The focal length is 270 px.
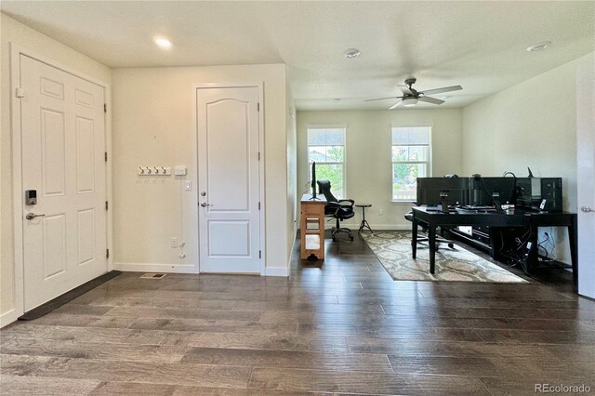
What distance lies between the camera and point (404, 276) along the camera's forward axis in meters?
3.25

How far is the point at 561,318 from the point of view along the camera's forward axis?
2.26m

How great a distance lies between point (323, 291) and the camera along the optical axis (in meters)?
2.87

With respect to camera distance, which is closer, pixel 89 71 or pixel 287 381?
pixel 287 381

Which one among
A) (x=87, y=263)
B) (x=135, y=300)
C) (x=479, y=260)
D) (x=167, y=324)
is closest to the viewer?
(x=167, y=324)

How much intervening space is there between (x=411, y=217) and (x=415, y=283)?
175cm

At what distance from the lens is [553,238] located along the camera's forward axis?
12.2 ft

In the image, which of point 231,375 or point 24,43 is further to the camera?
point 24,43

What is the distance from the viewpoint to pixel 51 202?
2.69 m

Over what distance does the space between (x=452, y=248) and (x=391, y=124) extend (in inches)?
119

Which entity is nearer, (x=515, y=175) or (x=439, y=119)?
(x=515, y=175)

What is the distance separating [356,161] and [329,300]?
13.7ft

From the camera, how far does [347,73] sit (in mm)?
3771

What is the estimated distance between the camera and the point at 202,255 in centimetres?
347

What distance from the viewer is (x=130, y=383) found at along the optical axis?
1.59 m

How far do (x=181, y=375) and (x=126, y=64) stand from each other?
3498 millimetres

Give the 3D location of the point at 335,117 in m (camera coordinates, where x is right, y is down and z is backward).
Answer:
(0.86, -1.85, -6.16)

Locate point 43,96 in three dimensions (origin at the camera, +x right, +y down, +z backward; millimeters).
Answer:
(-2443, -978, -2578)

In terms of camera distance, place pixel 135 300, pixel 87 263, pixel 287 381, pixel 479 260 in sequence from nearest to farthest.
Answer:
pixel 287 381 → pixel 135 300 → pixel 87 263 → pixel 479 260

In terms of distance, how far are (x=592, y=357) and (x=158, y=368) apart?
284cm

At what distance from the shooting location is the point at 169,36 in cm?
266

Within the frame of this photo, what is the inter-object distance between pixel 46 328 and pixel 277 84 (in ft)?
10.7

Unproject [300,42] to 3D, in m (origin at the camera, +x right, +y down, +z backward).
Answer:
(0.03, -1.62, -2.79)
